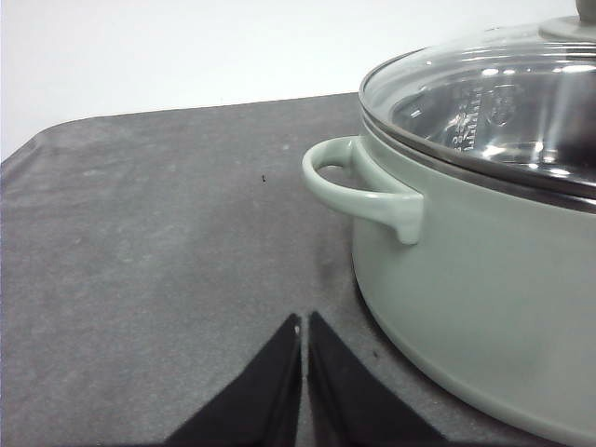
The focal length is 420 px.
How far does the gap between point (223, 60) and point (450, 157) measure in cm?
58.9

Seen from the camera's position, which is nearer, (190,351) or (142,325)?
(190,351)

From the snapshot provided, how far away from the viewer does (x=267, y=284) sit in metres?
0.321

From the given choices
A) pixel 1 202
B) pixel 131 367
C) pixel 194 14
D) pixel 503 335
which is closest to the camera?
pixel 503 335

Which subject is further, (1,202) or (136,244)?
(1,202)

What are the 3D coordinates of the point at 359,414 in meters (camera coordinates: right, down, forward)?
(0.009, 0.034, 0.075)

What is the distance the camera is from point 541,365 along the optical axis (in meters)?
0.168

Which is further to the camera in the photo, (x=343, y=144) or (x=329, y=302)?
(x=329, y=302)

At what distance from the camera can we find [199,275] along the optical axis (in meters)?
0.336

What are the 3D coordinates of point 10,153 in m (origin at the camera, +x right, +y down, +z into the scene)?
(-0.469, -0.109, 0.664)

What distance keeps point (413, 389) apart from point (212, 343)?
0.129 metres

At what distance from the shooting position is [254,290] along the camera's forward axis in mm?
317

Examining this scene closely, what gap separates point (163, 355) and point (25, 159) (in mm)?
447

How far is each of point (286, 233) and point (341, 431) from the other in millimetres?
307

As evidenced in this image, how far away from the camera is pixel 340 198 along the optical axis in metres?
0.181

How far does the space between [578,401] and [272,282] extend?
8.20 inches

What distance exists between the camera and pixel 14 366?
27.2 centimetres

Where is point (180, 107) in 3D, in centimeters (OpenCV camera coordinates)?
(-21.3, -18.9, 69.6)

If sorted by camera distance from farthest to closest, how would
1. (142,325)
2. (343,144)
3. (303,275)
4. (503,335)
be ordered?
(303,275)
(142,325)
(343,144)
(503,335)

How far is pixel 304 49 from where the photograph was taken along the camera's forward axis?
669 mm

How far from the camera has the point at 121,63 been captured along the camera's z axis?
0.655m

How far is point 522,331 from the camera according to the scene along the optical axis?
0.543 feet

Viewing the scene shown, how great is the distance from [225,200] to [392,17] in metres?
0.427
